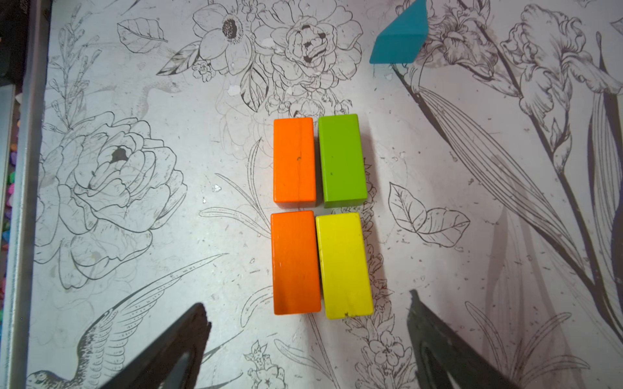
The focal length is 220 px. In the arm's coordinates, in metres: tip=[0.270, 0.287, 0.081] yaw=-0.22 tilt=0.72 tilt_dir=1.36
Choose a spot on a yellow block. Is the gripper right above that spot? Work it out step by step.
Yellow block: at (343, 266)
Going straight down, the gripper lands at: (307, 296)
Gap right in the picture ~ 0.023 m
Gap up in the picture ~ 0.016 m
Picture right, in the arm's axes = (cos(yaw), sin(yaw)) = (cos(-0.22), sin(-0.22)) = (0.976, -0.218)
Picture up, in the arm's axes = (-sin(yaw), cos(yaw)) = (0.218, 0.976)
Move = gap right * picture right + gap up * picture up = 0.023 * (0.976, -0.218) + 0.016 * (0.218, 0.976) = (0.026, 0.011) m
Goal = tip + move = (0.270, 0.287) + (0.026, 0.011) = (0.296, 0.298) m
Distance to move = sqrt(0.026**2 + 0.011**2) = 0.028 m
Lined up (within 0.02 m)? 0.028 >= 0.02, so no
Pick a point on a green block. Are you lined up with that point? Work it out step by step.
Green block: at (340, 158)
Going straight down, the gripper lands at: (307, 296)
Gap right in the picture ~ 0.023 m
Gap up in the picture ~ 0.085 m
Picture right, in the arm's axes = (cos(yaw), sin(yaw)) = (cos(-0.22), sin(-0.22)) = (0.976, -0.218)
Picture up, in the arm's axes = (-sin(yaw), cos(yaw)) = (0.218, 0.976)
Move = gap right * picture right + gap up * picture up = 0.023 * (0.976, -0.218) + 0.085 * (0.218, 0.976) = (0.041, 0.078) m
Goal = tip + move = (0.270, 0.287) + (0.041, 0.078) = (0.311, 0.365) m
Distance to move = sqrt(0.041**2 + 0.078**2) = 0.088 m
Lined up (within 0.02 m)? 0.088 >= 0.02, so no
